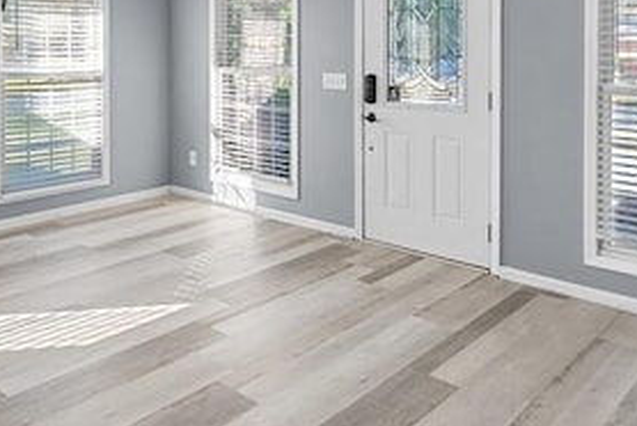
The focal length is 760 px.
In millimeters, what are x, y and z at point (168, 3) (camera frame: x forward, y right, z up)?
(6526, -1315, 1832)

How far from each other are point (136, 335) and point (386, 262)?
1836 mm

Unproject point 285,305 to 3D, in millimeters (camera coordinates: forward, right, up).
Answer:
(4077, -183, -490)

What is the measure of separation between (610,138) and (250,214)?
9.61ft

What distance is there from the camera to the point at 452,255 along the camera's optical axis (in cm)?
489

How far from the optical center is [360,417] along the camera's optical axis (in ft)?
9.45

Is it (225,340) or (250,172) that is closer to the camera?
(225,340)

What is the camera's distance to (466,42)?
15.2 ft

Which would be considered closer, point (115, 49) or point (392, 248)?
point (392, 248)

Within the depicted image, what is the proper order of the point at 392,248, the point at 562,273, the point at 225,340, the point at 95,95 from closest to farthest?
the point at 225,340 < the point at 562,273 < the point at 392,248 < the point at 95,95

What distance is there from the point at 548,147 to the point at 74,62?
3679 mm

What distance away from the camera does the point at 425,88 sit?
491 cm

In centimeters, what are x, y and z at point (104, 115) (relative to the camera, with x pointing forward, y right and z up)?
(620, -178, 81)

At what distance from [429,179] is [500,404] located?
2.15 meters

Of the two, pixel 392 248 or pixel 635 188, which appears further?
pixel 392 248

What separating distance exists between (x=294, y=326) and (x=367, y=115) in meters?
1.95

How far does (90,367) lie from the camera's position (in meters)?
3.25

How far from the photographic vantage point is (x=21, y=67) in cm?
556

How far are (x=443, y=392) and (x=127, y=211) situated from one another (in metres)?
3.80

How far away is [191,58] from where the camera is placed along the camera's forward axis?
6.46 metres

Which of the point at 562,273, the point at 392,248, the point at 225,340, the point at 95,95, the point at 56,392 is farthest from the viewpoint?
the point at 95,95

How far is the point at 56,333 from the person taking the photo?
363cm

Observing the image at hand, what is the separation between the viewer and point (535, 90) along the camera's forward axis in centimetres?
437
